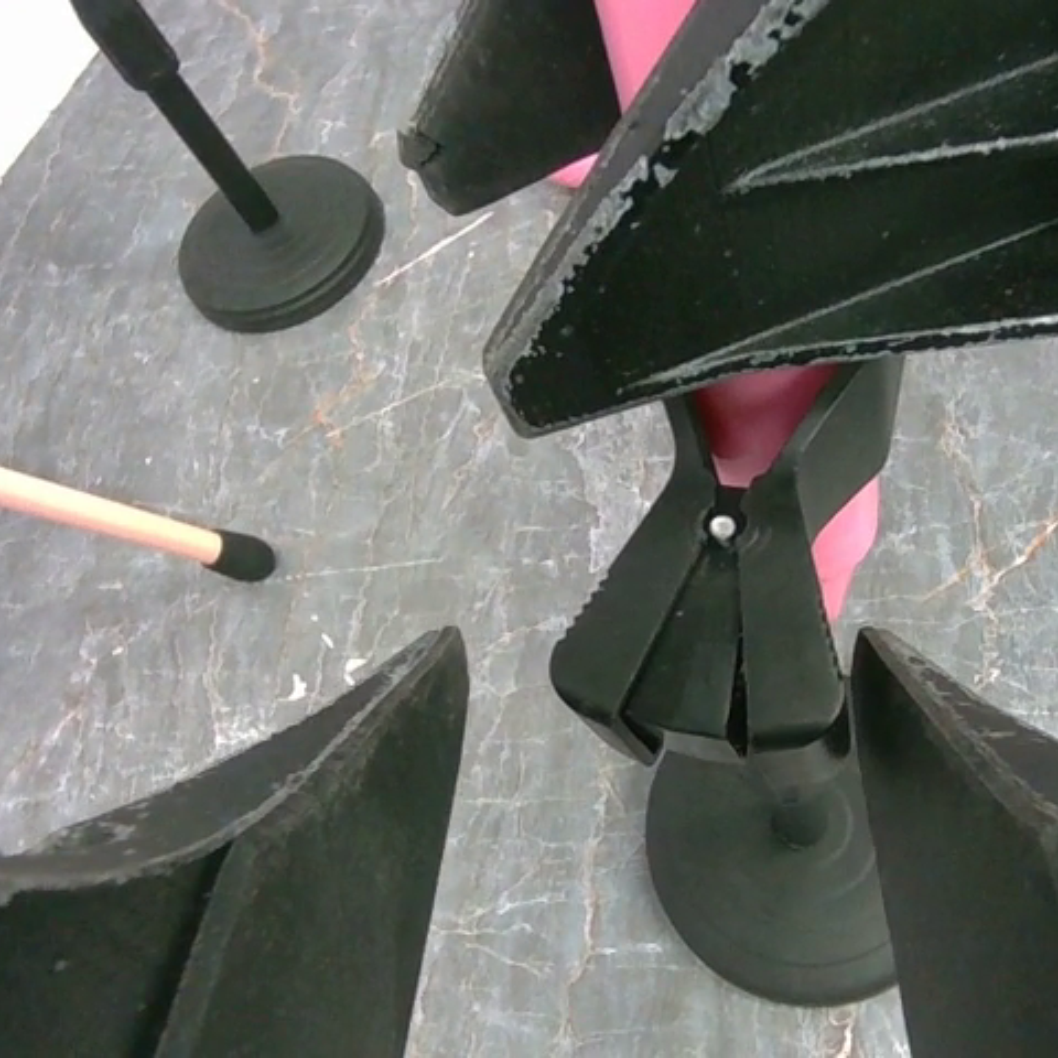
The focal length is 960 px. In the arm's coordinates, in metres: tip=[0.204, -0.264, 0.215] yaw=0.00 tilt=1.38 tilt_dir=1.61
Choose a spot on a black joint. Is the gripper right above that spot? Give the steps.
Black joint: at (245, 563)
Spot straight below the gripper: (659, 651)
Gap right in the image ~ -0.217 m
Gap up in the image ~ 0.123 m
Image right, in the arm's axes = (cos(yaw), sin(yaw)) = (cos(0.00), sin(0.00)) = (1.000, 0.000)
Image up, in the arm's axes = (-sin(yaw), cos(yaw)) = (0.000, 1.000)
Move = gap right * image right + gap up * image up = -0.217 * (1.000, 0.000) + 0.123 * (0.000, 1.000) = (-0.217, 0.123) m
Goal = tip + move = (0.204, -0.264) + (-0.217, 0.123) = (-0.013, -0.141) m
Length of the move = sqrt((-0.217)**2 + 0.123**2) = 0.249 m
Lined up (within 0.02 m)? 0.249 >= 0.02, so no
